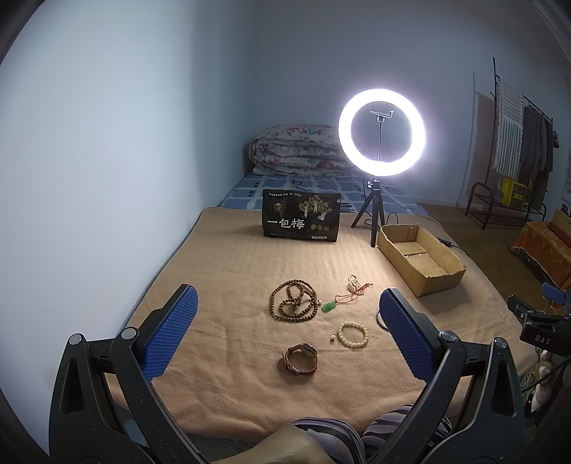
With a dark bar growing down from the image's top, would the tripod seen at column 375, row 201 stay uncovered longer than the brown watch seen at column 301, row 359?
no
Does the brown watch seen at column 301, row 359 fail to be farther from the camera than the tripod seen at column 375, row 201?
yes
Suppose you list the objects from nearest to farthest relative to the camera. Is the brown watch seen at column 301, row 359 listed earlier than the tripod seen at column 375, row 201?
yes
